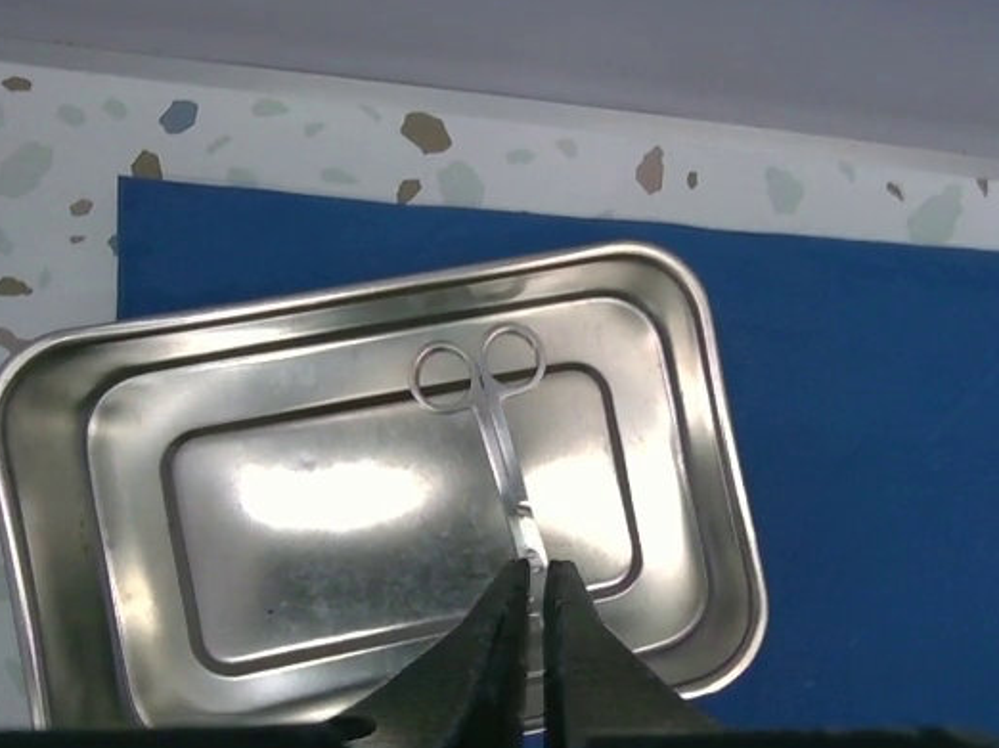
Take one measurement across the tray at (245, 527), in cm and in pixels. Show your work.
Actual size ≈ 24.7 cm
Edges: (11, 572), (734, 457)
Size in pixels = sqrt((734 - 11)^2 + (572 - 457)^2) = 732 px
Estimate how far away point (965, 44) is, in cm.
27.6
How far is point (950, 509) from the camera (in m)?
0.315
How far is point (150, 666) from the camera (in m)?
0.278
